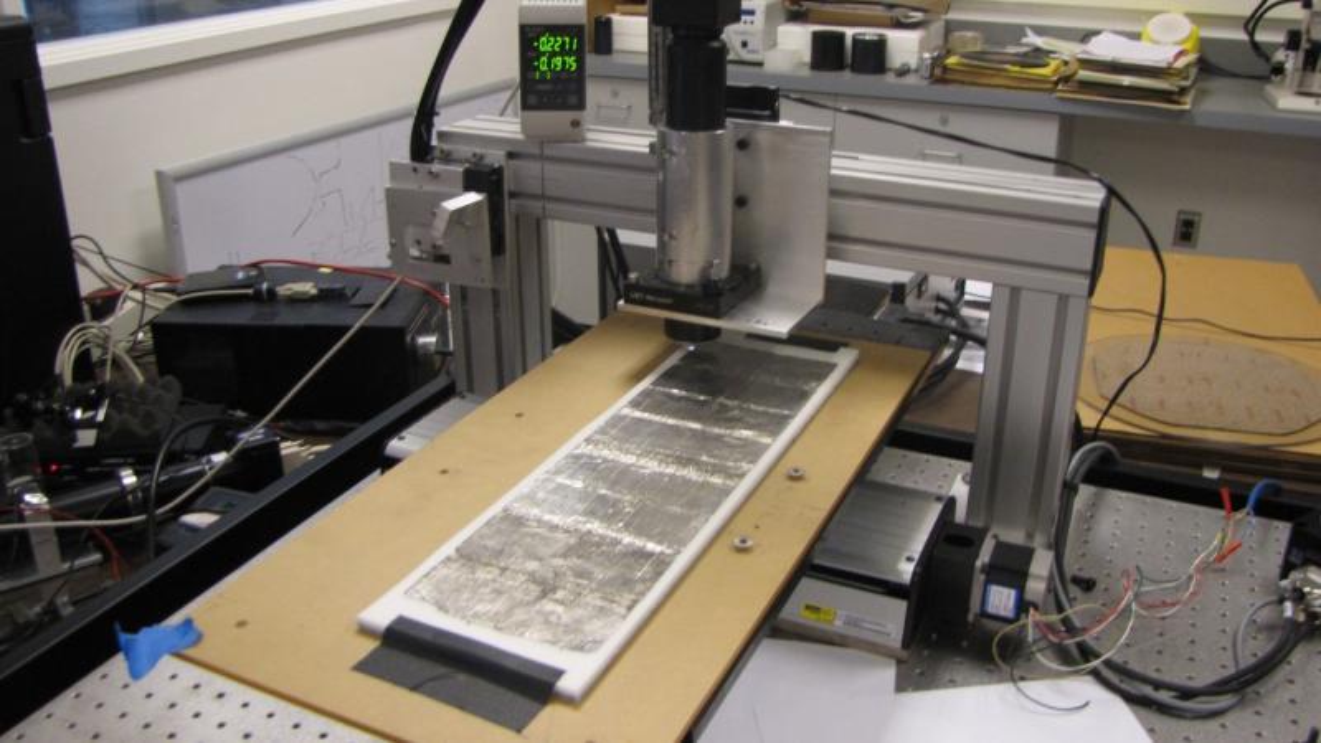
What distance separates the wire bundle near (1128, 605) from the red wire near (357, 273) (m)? About 1.1 m.
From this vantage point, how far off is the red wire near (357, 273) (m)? 2.3 m from the camera.
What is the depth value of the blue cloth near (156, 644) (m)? I'd estimate 1.4 m.
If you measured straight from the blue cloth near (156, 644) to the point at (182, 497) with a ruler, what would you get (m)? It's about 0.5 m.
